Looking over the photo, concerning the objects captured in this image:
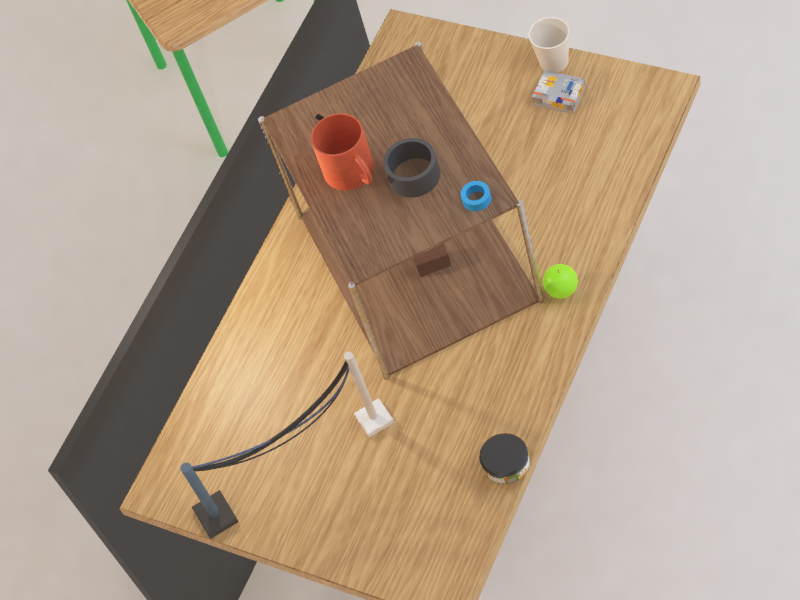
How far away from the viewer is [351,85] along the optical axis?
3.235m

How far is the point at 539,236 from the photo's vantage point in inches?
132.44

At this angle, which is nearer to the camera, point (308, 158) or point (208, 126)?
point (308, 158)

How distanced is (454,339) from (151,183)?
5.488 ft

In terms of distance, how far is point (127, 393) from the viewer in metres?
3.319

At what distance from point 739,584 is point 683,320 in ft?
2.211

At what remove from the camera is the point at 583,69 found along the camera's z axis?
3558mm

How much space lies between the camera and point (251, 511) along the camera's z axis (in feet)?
10.383

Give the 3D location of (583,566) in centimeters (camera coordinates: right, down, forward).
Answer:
(40.1, 58.2, 391.3)

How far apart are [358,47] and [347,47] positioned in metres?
0.056

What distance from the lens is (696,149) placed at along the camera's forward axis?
4450 millimetres

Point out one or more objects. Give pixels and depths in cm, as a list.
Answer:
- mug (342, 151): 315.3 cm
- can (504, 458): 308.9 cm

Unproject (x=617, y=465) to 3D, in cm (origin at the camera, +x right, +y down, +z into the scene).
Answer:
(48.9, 37.2, 402.8)

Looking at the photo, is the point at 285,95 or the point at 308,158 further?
the point at 285,95

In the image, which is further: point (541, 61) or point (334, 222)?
point (541, 61)

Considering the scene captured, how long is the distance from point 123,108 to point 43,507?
119.4 centimetres

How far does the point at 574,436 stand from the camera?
408.7 centimetres

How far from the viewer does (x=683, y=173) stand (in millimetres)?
4419
